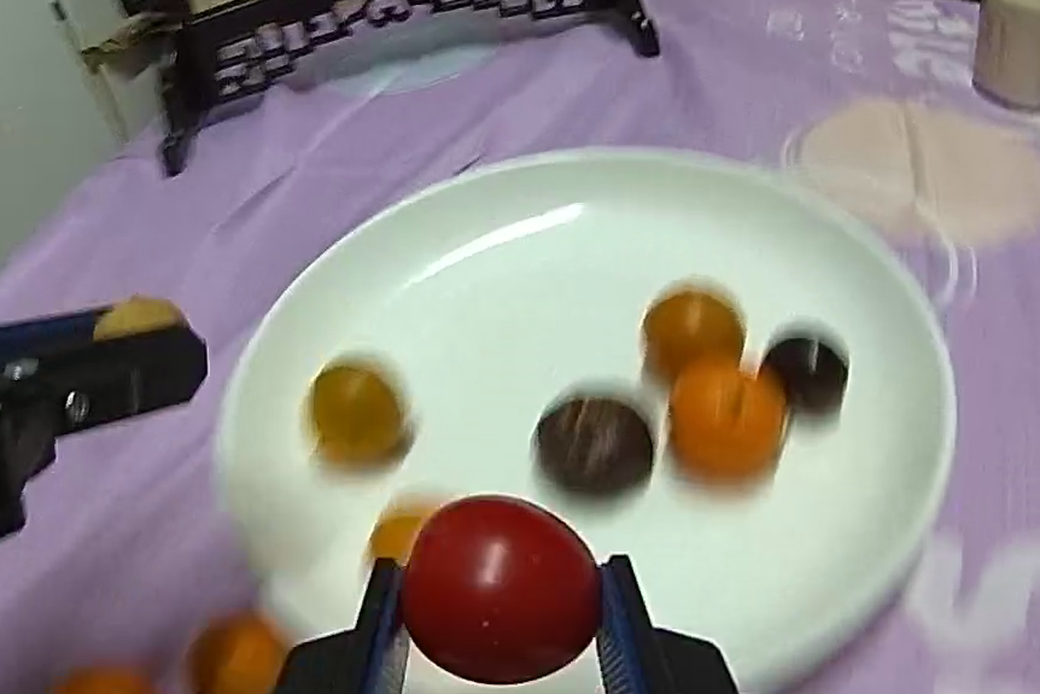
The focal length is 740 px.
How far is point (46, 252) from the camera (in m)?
0.47
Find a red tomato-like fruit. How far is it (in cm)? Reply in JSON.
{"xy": [501, 589], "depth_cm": 10.5}
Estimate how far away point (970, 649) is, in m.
0.18
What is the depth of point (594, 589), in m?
0.11
